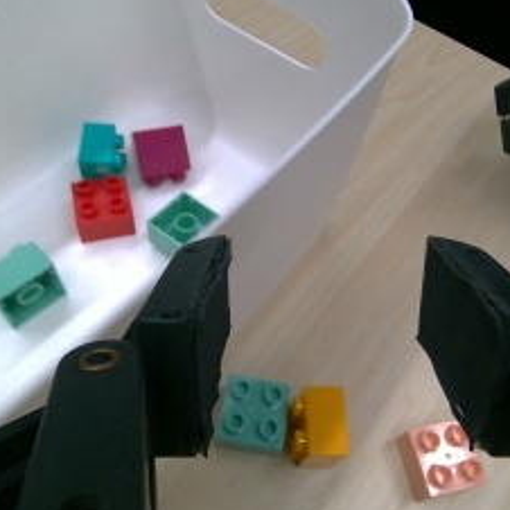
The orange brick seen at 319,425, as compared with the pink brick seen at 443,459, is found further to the left in the image.
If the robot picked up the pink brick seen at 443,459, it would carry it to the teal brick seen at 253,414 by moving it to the left in the frame.
